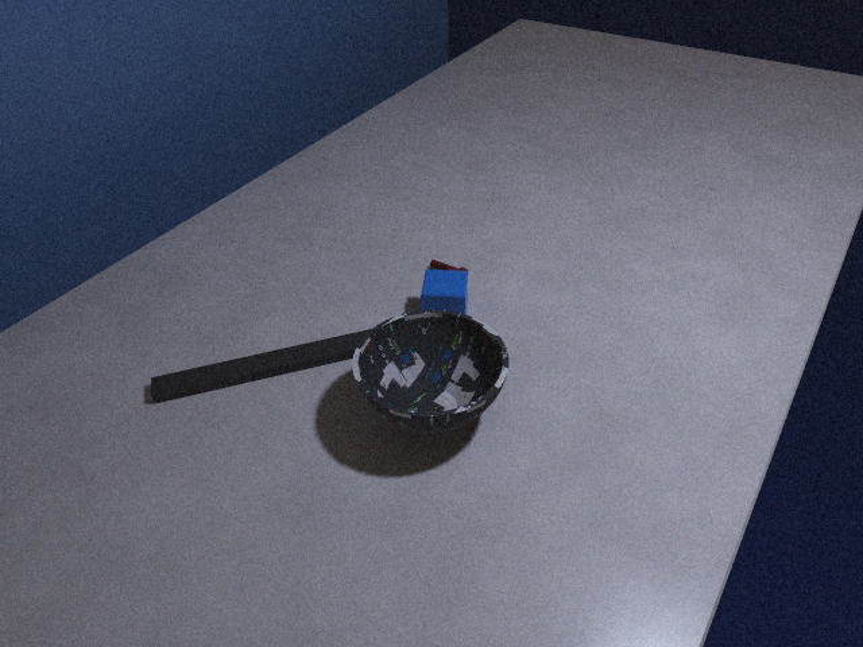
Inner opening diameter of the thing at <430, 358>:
11.1 centimeters
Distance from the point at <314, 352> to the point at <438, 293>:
12.1 centimeters
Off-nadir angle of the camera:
50°
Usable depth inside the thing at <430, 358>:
5.3 centimeters
